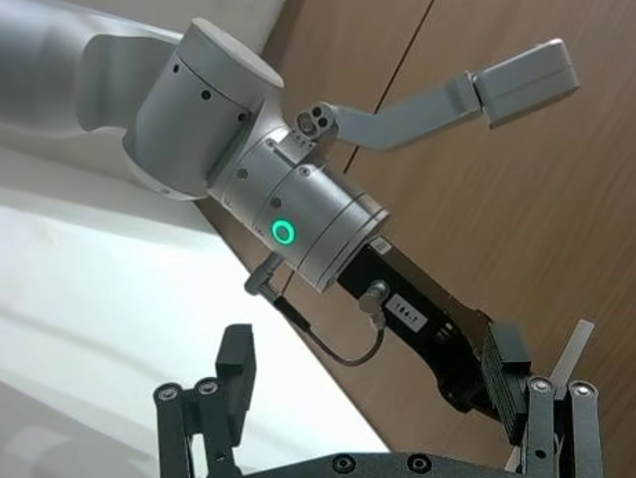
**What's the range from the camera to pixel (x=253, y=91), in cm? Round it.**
29cm

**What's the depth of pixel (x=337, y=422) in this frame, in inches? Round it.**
25in

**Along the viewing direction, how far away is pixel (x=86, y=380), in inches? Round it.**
20in

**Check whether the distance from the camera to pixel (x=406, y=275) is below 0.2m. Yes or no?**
No

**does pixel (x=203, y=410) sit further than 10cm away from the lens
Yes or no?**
Yes

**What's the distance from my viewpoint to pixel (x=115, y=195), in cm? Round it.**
113cm

